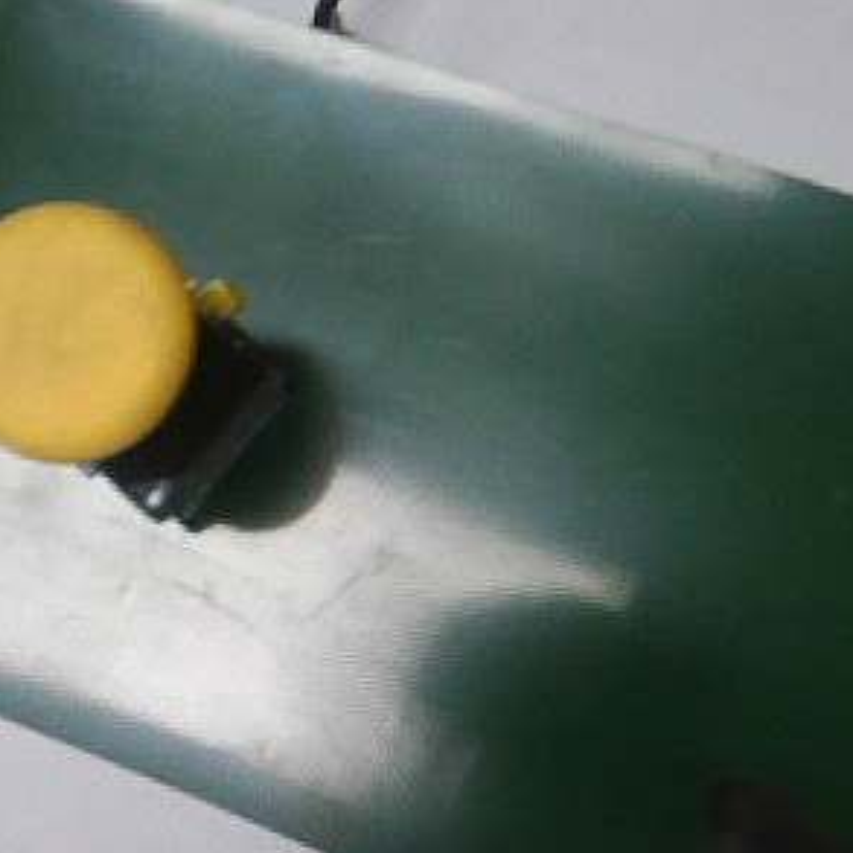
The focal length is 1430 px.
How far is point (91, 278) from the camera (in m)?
0.19
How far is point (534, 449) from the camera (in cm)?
26.4
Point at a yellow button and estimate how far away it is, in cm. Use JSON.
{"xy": [68, 307], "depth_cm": 18.9}
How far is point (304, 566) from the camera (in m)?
0.27
